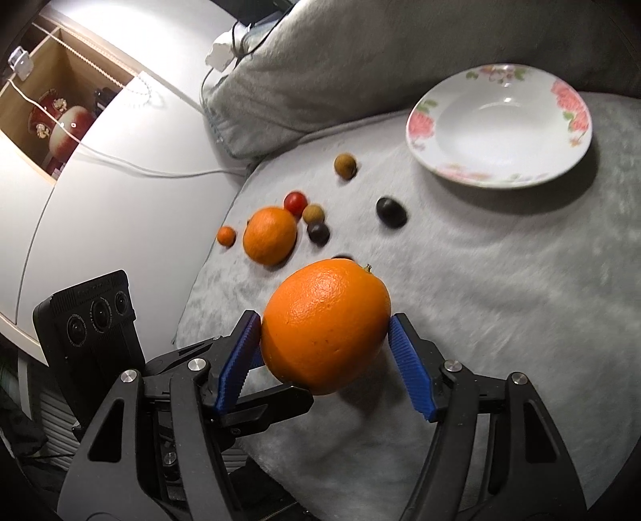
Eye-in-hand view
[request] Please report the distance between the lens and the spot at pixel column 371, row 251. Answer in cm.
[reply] Roughly 20.9 centimetres.
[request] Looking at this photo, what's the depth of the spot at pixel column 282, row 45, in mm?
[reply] 233 millimetres from the camera.
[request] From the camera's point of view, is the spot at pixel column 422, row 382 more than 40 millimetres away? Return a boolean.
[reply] true
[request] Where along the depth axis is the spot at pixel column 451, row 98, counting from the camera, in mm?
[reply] That's 197 millimetres.
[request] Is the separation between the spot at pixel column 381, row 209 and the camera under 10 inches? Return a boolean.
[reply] true
